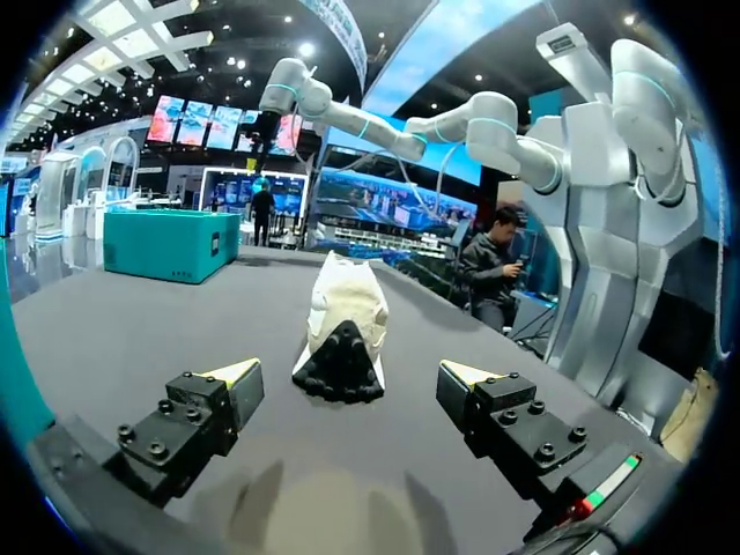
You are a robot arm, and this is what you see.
which farther the spot at pixel column 360, row 429 vs the spot at pixel column 394, row 293: the spot at pixel column 394, row 293
sensor-to-spot at pixel column 485, row 265 distance: 161.5 cm
the spot at pixel column 346, row 413 z-depth: 19.3 cm
the spot at pixel column 412, row 69 camera distance: 314.5 cm
